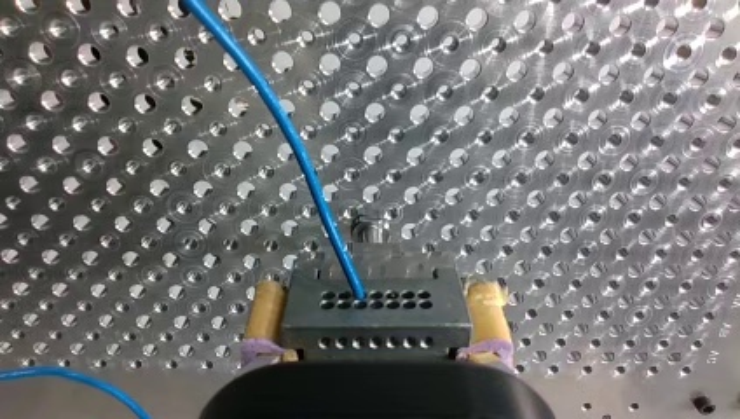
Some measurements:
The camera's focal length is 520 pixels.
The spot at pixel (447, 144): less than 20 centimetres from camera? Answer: no
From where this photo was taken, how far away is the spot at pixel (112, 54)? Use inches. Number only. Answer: 8.7
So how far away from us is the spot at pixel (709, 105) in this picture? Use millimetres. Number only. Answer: 236
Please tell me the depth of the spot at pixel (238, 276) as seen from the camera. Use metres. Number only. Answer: 0.276
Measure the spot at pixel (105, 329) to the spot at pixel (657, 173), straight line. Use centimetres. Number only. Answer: 29.6
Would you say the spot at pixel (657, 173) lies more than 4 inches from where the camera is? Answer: yes
